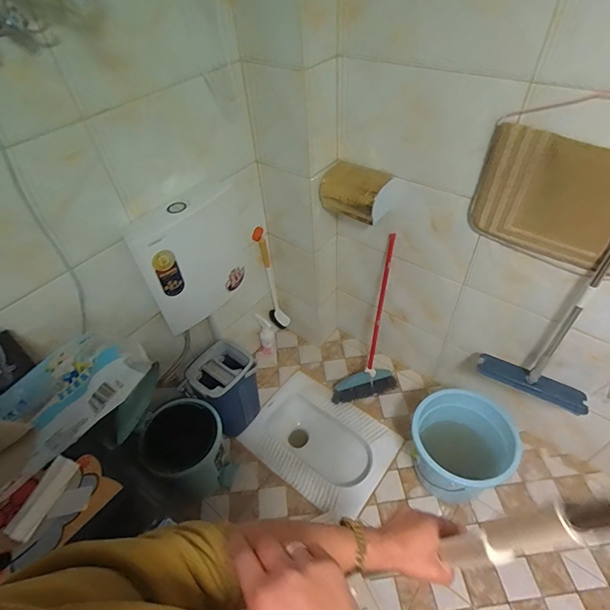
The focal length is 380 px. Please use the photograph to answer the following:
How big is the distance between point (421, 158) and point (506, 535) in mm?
1237

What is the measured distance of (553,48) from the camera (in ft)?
2.51

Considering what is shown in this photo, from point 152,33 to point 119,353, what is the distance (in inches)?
29.55

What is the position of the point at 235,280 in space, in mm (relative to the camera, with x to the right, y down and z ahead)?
(-242, -86, 1324)

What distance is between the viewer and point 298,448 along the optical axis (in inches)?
65.75

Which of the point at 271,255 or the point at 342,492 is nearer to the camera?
the point at 342,492

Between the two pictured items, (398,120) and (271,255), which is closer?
(398,120)

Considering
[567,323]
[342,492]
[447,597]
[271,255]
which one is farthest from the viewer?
[271,255]

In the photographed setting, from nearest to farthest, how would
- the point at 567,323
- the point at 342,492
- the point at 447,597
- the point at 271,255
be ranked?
1. the point at 567,323
2. the point at 447,597
3. the point at 342,492
4. the point at 271,255

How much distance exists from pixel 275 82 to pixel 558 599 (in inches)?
68.04

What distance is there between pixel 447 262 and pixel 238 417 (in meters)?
0.91

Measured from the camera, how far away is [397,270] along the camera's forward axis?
4.535 ft

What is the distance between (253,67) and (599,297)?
3.575 ft

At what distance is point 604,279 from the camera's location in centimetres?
93.4

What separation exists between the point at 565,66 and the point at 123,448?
1461mm

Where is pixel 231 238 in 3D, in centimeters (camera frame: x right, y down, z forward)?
(-25.6, -23.1, 132.4)

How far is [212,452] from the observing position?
1.23 metres

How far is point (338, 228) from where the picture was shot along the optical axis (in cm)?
141.1

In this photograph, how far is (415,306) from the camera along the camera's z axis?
1.44 meters

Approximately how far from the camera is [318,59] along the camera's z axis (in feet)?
3.45

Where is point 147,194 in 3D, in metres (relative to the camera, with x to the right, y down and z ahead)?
(-0.440, -0.308, 1.060)

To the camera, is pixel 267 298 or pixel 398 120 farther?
pixel 267 298

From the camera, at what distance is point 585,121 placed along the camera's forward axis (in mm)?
797
